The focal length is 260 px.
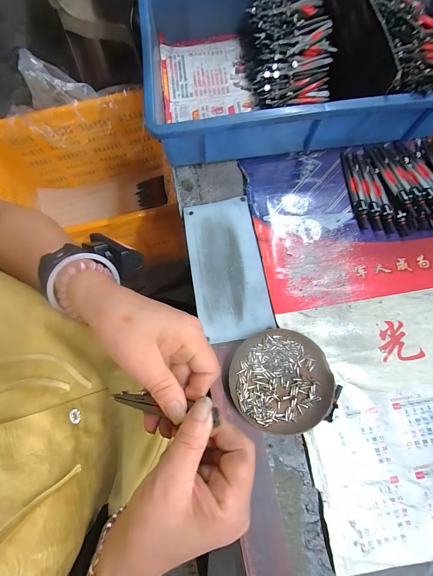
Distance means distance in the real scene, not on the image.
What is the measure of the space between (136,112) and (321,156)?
0.509 m

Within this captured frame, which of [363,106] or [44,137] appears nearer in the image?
[363,106]

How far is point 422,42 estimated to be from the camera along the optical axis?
1.163 ft

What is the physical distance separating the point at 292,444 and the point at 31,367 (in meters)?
0.277

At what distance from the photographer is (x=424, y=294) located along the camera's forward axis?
13.49 inches

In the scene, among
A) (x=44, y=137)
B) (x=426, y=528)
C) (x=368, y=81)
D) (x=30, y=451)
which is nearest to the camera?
(x=30, y=451)

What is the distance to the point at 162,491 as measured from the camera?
0.152 meters

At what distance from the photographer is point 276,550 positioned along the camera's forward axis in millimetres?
259

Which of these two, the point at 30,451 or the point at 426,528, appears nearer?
the point at 30,451

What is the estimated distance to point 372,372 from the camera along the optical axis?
0.312 meters

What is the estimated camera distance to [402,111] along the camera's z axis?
349 mm

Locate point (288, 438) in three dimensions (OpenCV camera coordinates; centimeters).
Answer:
(8.2, 17.5, 29.0)

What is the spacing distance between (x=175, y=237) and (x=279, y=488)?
0.574 m

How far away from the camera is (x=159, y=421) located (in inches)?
7.91

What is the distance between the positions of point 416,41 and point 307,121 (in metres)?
0.175

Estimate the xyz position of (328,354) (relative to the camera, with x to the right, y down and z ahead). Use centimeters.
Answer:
(13.9, 8.4, 31.9)

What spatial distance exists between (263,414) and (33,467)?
21.7 centimetres

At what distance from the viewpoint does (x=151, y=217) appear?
561 mm

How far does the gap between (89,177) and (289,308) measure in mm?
794

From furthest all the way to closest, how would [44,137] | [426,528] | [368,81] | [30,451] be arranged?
[44,137]
[368,81]
[426,528]
[30,451]

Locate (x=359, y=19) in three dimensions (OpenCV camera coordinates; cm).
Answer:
(19.7, -37.0, 38.0)

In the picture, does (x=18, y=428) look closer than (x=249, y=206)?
Yes

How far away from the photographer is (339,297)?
339 millimetres
